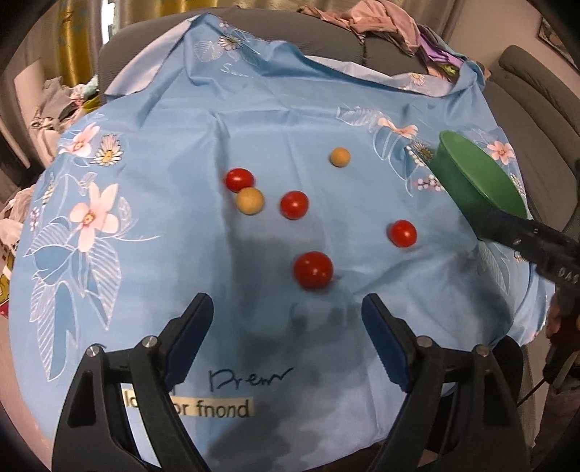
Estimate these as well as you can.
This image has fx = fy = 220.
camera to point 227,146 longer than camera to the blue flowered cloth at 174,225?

Yes.

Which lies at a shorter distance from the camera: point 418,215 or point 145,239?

Between point 418,215 and point 145,239, the lens is nearest to point 145,239.

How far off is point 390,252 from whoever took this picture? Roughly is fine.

Point 390,252 appears at a camera distance of 21 cm.

